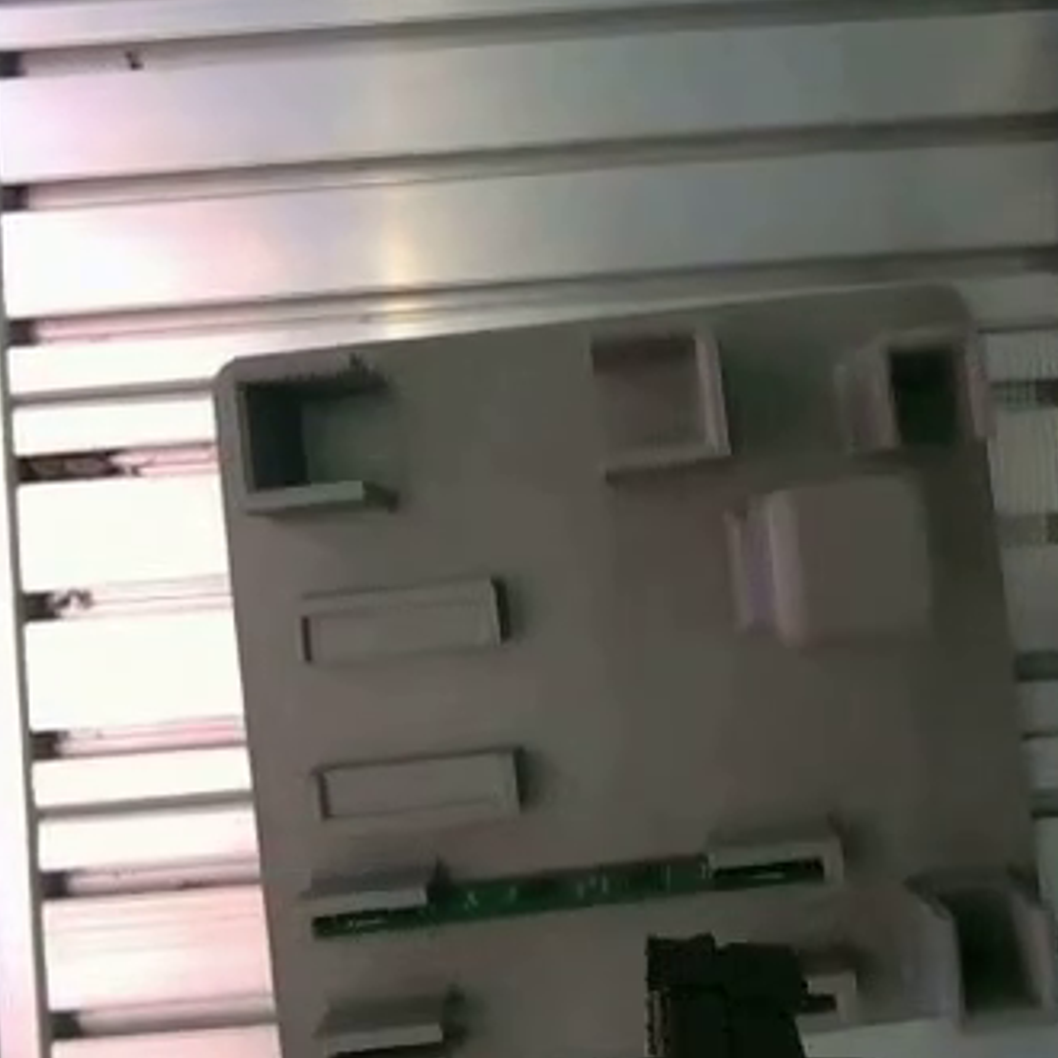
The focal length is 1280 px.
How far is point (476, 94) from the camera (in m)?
0.369
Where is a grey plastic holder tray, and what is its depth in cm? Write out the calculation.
Location: (626, 613)
Edge pixels: (247, 730), (1008, 647)
Span in pixels = sqrt((1008 - 247)^2 + (730 - 647)^2) = 766 px
True span: about 21.5 cm
Depth = focal length * true span / span in pixels = 1280 * 21.5 / 766 = 35.9 cm
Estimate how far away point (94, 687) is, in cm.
36.1
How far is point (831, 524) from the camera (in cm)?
22.2
